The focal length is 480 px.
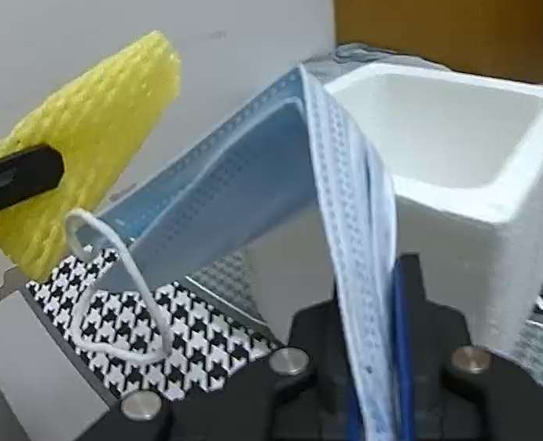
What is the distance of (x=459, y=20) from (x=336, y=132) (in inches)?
57.59

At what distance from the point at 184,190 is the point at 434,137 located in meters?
0.270

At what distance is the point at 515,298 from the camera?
0.767 ft

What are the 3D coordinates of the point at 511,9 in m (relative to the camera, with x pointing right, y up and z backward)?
(0.838, 0.745, -1.437)

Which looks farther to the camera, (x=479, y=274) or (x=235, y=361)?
(x=235, y=361)

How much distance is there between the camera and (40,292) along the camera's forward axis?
0.442m

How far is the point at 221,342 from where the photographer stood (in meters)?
0.367

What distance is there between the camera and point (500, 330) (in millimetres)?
225

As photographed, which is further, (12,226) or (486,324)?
(486,324)

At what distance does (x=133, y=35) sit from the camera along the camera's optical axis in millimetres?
1152

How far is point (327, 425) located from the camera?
7.4 cm

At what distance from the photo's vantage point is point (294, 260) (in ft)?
0.920

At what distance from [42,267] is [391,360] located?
0.519 feet

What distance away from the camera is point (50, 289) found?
1.457ft

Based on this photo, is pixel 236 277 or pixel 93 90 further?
pixel 236 277

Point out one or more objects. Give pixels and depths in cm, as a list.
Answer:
- white foam box (454, 151): 34.2 cm
- blue face mask (233, 189): 13.4 cm

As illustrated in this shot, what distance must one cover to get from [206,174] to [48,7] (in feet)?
3.563

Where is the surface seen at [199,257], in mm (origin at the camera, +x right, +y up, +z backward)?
(-23, -12, -154)
